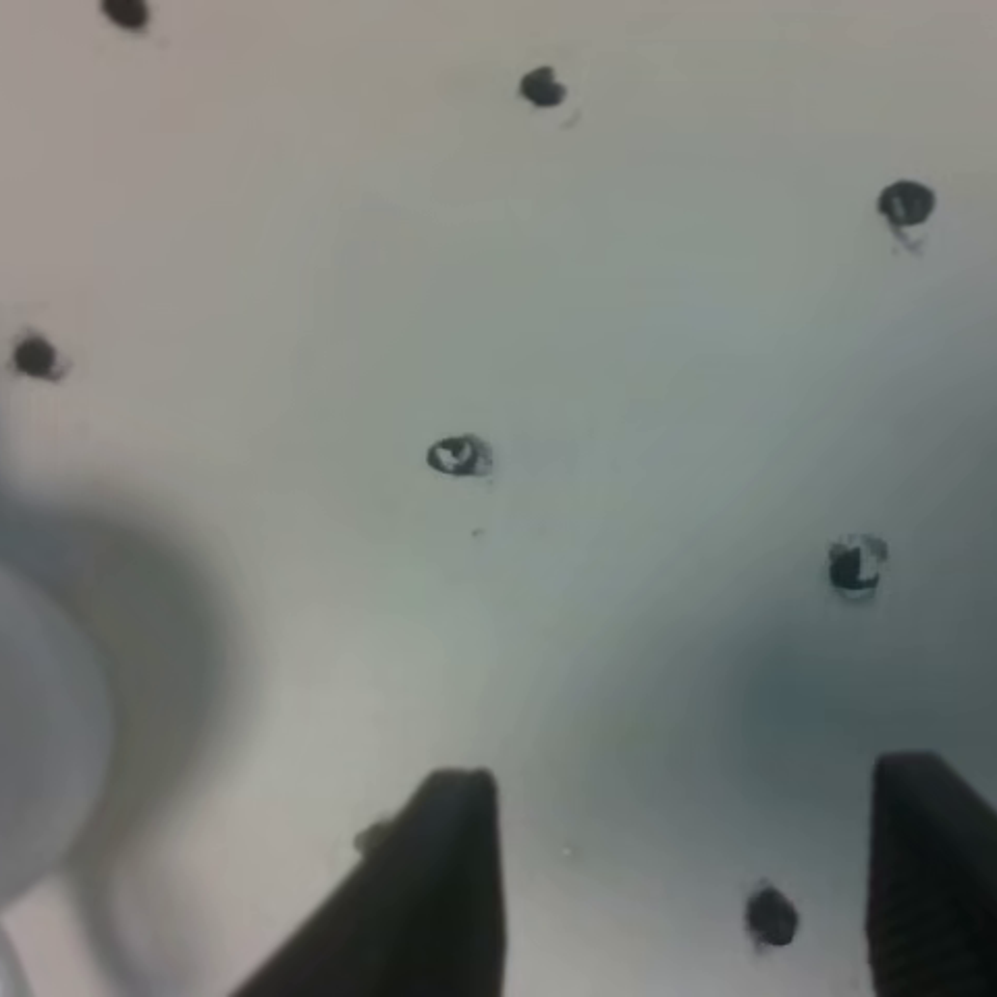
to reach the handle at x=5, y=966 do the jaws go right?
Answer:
no
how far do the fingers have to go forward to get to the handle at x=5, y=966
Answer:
8.5 cm.
